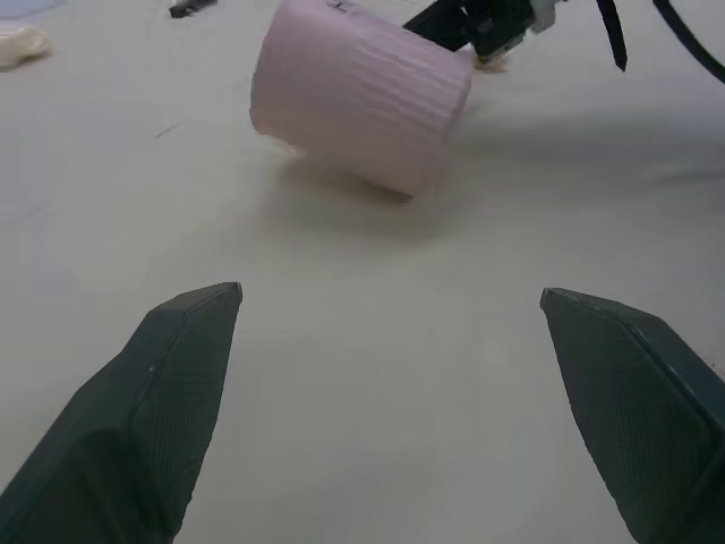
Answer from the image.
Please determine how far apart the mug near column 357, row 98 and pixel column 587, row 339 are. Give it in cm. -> It's about 16.4 centimeters.
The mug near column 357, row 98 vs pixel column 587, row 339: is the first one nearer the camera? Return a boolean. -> false
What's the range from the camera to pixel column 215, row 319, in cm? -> Its depth is about 8.6 centimeters.
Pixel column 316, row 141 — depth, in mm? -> The depth is 226 millimeters.
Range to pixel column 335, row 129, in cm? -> 21.8 centimeters from the camera.
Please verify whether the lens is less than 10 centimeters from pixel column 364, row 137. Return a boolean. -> false
